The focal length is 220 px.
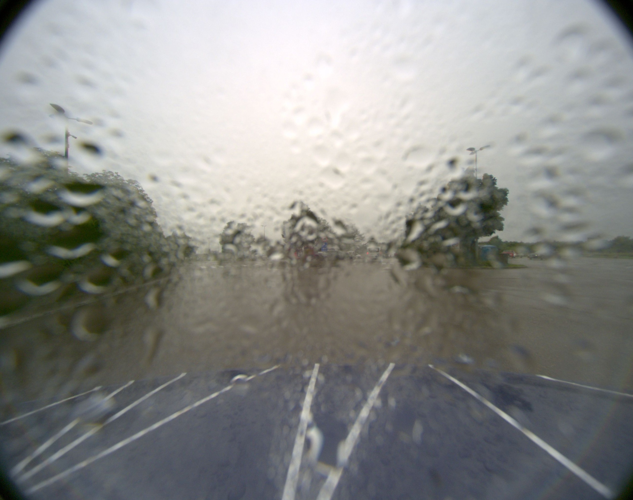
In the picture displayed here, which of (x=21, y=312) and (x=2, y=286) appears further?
(x=21, y=312)

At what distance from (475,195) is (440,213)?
286 centimetres

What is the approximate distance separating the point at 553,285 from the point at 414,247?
12.6 m

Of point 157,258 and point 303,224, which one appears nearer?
point 157,258

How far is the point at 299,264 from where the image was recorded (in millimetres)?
21836

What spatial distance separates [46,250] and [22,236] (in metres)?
0.77

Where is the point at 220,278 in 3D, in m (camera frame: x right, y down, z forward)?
(-6.10, 1.67, 14.02)

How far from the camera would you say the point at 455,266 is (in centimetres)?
1624

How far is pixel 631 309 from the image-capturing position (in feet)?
18.5

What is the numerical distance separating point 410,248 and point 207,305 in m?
19.6

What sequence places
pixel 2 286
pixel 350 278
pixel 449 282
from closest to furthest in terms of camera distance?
pixel 2 286 → pixel 449 282 → pixel 350 278

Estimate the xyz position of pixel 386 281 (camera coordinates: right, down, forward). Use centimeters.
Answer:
(354, 148, 1146)

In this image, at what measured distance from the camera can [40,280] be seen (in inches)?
274

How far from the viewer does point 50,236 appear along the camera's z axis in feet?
24.3

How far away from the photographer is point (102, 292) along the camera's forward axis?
381 inches

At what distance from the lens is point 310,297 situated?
7.74m

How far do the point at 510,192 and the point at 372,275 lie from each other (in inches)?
456

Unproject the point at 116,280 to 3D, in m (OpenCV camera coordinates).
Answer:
(-9.68, 1.35, 10.72)

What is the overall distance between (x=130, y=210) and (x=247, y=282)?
1754cm

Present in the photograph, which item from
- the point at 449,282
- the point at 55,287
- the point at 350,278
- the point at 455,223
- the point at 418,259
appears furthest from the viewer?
the point at 418,259

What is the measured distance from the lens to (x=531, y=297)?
716 cm

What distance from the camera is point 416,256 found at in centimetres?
2133

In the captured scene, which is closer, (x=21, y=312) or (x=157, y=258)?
(x=21, y=312)
